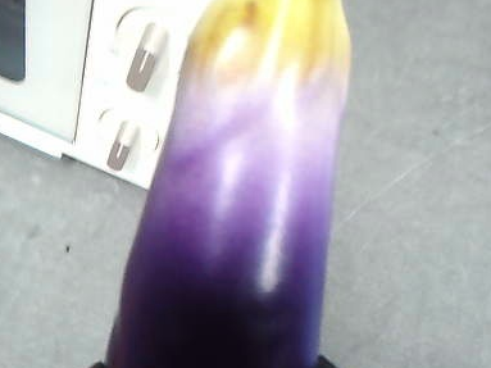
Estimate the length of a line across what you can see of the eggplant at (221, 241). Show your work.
True span ~ 3.4 cm
Edges: (136, 236), (326, 248)
Span in the image = sqrt((326 - 136)**2 + (248 - 236)**2) = 190 px
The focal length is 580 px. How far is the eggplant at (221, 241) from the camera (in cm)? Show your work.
Distance from the camera = focal length * true span / span in the image = 580 * 3.4 / 190 = 10.4 cm
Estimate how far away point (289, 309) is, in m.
0.097
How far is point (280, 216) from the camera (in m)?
0.097
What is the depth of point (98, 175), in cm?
41.8
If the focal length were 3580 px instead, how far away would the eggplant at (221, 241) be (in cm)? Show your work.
Distance from the camera = focal length * true span / span in the image = 3580 * 3.4 / 190 = 64.1 cm
